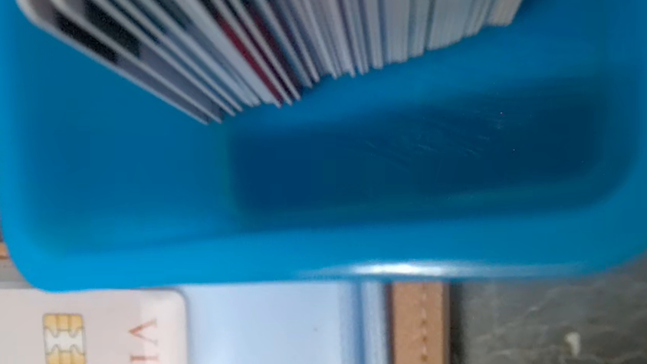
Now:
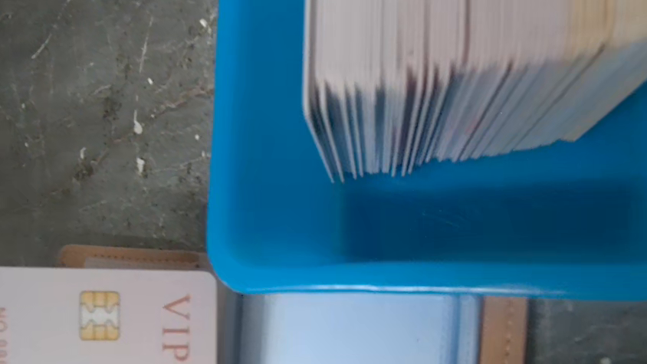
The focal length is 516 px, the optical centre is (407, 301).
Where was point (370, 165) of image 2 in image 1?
[242, 94]
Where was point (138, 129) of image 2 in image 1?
hidden
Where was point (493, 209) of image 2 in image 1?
[410, 138]
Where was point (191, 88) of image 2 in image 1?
hidden
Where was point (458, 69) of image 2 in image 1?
out of view
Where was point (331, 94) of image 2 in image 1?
out of view
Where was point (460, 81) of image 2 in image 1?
out of view
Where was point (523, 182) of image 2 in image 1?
[447, 95]
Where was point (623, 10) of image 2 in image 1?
out of view
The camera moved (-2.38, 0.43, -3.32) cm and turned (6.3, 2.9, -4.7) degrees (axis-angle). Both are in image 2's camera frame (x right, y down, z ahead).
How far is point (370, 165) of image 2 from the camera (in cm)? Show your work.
Match in image 1: (242, 94)
Lens distortion: small, but non-square pixels can throw off triangulation
Depth by eye ≈ 12.7 cm
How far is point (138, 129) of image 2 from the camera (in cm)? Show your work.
Match in image 1: hidden, so can't triangulate
Depth by eye ≈ 18.0 cm
